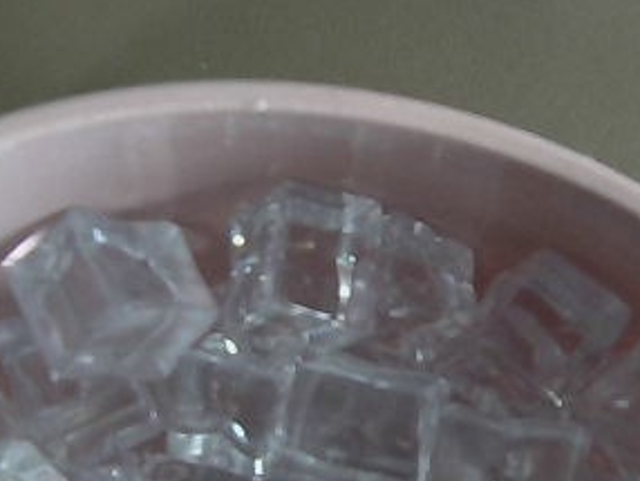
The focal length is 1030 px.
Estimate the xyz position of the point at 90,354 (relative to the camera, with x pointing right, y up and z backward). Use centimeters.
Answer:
(-3.7, -1.9, -17.2)

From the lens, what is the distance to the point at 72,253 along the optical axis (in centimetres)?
17.3

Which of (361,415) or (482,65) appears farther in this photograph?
(482,65)

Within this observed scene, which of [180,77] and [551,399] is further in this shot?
[180,77]

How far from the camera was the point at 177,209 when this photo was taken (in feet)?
0.599

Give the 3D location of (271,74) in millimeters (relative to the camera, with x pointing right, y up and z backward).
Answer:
(-10, 36, -229)

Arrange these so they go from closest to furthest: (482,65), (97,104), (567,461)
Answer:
(97,104) < (567,461) < (482,65)

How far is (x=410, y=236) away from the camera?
7.01 inches

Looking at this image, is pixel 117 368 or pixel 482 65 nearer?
pixel 117 368

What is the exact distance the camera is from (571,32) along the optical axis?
0.222 m

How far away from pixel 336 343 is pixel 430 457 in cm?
2.5

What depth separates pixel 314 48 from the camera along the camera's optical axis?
22.8cm

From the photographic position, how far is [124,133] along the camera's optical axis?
5.42 inches

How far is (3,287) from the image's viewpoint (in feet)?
0.601

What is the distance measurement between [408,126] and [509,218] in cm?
4.4

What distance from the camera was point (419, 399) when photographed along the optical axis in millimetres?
172

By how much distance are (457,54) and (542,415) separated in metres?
0.089

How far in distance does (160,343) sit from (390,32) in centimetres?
9.0

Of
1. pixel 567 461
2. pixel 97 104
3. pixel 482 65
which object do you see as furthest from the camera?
pixel 482 65

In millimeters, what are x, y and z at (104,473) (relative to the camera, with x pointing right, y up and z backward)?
(-37, -40, -181)

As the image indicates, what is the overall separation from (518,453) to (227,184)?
0.065 meters

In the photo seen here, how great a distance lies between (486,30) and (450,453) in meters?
0.099

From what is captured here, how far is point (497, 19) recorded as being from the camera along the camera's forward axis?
0.734 ft
